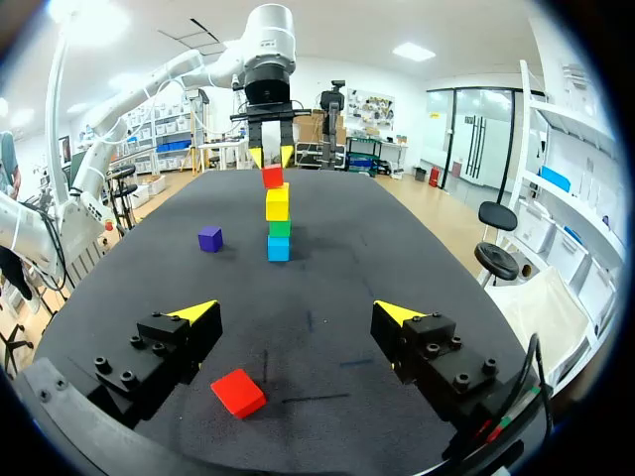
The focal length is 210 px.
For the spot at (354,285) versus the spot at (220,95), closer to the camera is the spot at (354,285).
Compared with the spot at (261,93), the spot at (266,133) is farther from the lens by 373 centimetres.
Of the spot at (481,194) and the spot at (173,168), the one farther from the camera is the spot at (173,168).
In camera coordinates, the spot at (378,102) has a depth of 400 centimetres.
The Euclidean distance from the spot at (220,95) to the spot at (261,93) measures 472 centimetres.
